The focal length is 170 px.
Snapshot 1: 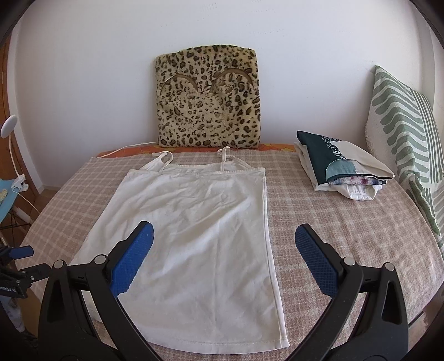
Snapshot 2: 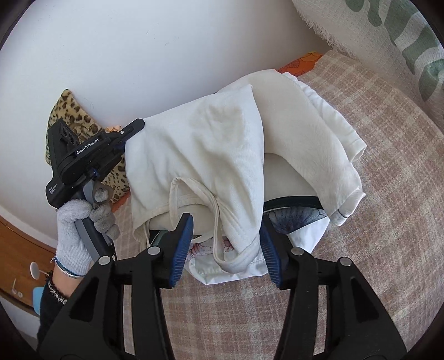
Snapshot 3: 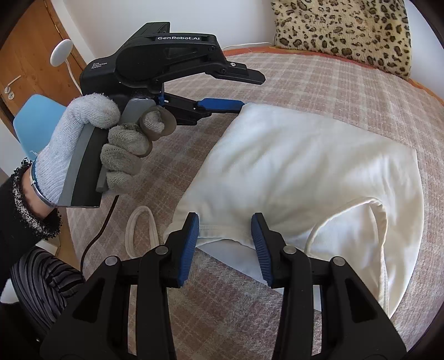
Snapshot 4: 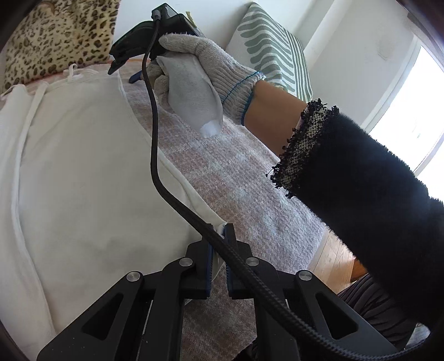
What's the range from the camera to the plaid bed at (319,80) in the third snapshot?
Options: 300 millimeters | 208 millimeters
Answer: 208 millimeters
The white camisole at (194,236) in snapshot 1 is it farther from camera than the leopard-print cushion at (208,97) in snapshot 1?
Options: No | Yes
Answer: No
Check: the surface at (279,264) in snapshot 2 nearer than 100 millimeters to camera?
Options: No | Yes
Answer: Yes
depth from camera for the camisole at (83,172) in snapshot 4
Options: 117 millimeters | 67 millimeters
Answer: 117 millimeters
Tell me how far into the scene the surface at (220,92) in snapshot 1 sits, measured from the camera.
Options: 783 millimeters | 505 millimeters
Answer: 505 millimeters
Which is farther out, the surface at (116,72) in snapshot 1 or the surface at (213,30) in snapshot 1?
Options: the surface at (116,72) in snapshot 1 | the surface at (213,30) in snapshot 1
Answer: the surface at (116,72) in snapshot 1
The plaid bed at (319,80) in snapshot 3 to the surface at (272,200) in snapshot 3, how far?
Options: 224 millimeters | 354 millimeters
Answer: 224 millimeters
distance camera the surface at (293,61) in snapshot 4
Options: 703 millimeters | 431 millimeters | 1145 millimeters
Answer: 703 millimeters
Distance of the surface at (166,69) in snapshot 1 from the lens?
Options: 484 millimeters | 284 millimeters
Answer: 484 millimeters
